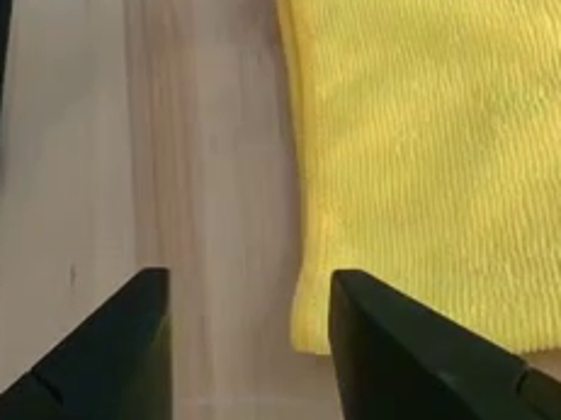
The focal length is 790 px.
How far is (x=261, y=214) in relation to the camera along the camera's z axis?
0.272 metres

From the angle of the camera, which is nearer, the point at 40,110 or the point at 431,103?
the point at 431,103

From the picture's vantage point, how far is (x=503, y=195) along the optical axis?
244mm

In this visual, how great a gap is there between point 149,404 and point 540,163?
0.193 m

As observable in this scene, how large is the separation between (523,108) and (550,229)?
4.1 cm

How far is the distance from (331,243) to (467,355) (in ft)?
0.575

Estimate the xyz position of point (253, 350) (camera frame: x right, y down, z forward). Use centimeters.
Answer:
(-0.9, 4.4, 25.2)

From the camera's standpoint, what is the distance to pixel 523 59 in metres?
0.261

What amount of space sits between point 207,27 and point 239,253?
10.2 cm

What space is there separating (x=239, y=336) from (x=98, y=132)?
0.110 meters

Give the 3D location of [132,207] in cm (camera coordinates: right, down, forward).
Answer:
(-5.6, -0.1, 29.3)

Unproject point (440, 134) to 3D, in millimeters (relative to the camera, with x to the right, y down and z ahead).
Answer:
(50, -25, 260)

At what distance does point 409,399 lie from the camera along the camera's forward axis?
3.32 inches

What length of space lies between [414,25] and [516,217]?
0.081m

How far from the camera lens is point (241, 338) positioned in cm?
25.5

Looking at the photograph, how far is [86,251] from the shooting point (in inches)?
11.48

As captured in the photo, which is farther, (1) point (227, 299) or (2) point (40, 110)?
(2) point (40, 110)

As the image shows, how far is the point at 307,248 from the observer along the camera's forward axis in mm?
258

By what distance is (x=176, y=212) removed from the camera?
285mm

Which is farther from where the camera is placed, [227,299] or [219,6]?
[219,6]

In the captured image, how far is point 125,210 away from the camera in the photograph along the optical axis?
29.3cm
